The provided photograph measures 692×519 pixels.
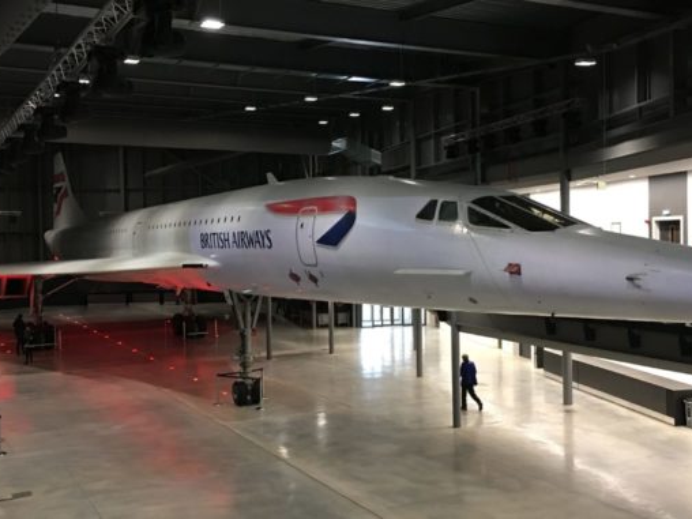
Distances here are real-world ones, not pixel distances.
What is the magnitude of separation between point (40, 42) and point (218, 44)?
12.4 ft

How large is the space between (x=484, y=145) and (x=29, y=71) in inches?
462

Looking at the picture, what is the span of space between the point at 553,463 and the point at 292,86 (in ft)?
45.0

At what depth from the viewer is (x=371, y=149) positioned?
79.1 ft

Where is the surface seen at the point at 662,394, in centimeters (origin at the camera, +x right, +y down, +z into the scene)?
(585, 250, 1342)

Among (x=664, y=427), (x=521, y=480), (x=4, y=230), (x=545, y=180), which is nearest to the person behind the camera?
(x=521, y=480)

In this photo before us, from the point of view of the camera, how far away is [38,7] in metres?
10.4

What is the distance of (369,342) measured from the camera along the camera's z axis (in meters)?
23.2

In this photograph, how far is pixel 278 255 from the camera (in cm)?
1186

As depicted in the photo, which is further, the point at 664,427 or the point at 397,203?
the point at 664,427

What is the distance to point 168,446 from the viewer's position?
432 inches

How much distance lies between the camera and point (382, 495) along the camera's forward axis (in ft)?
29.7

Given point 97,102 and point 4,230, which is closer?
point 97,102

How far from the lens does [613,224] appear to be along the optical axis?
17870 millimetres

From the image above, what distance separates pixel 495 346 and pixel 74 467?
15102mm

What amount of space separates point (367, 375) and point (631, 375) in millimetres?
5940

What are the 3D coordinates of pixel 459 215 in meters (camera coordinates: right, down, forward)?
(1.43, -0.55, 8.99)

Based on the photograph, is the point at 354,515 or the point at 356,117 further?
the point at 356,117

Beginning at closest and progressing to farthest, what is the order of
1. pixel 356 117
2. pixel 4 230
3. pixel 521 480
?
pixel 521 480, pixel 356 117, pixel 4 230

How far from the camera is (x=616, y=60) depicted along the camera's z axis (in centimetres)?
1522

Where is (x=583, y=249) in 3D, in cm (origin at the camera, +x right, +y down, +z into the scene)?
(252, -10, 767)

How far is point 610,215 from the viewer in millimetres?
17978

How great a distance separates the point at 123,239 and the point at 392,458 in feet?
40.4
